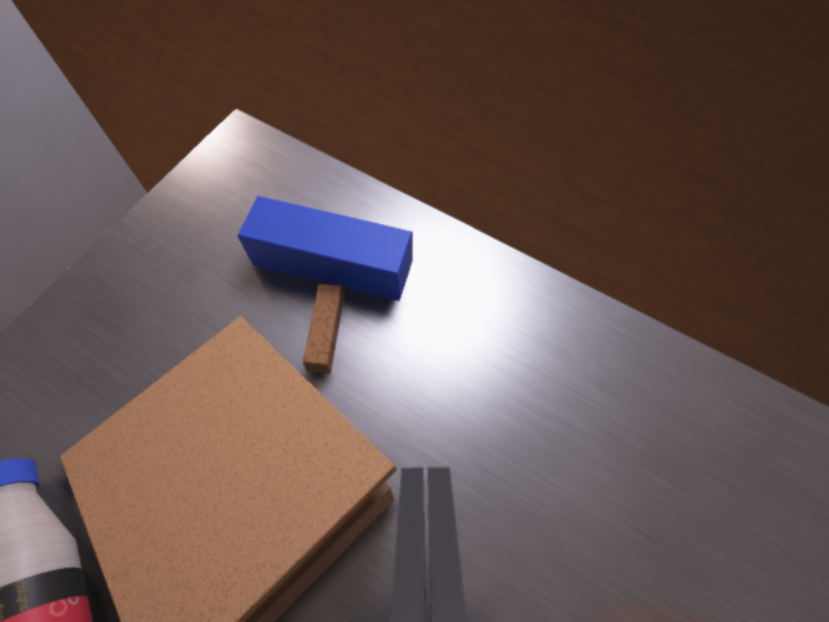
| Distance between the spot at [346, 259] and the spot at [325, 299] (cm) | 3 |
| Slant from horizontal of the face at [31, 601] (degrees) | 38 |
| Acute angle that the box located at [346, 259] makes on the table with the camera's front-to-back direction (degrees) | 74 |
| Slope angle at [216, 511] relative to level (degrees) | 23 |
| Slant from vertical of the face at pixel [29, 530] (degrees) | 39 |
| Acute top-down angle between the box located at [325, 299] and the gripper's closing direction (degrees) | 84 |
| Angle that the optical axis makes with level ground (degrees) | 64 |
